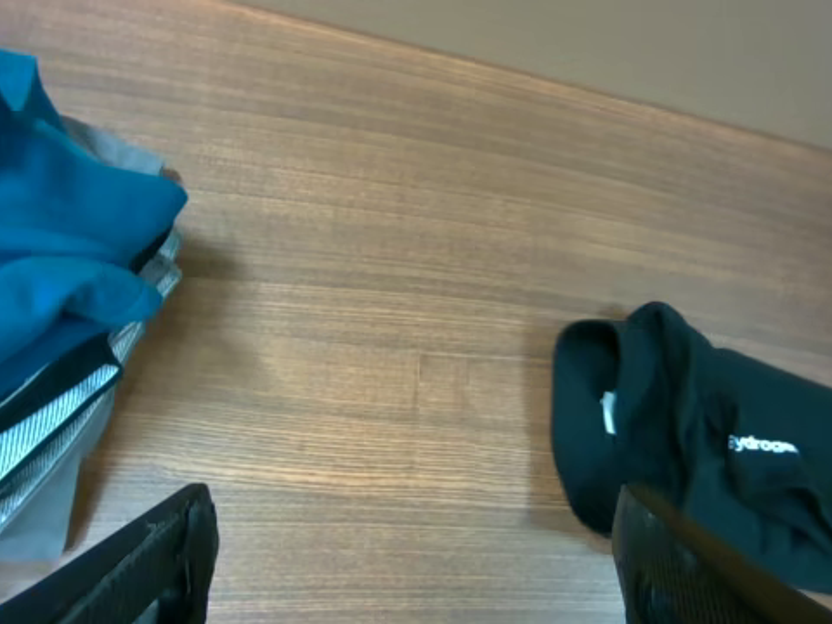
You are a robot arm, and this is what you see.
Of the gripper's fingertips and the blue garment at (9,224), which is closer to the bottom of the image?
The gripper's fingertips
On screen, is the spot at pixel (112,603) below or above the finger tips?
Below
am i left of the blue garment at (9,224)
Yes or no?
No
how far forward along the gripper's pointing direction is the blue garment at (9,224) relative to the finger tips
16.1 cm
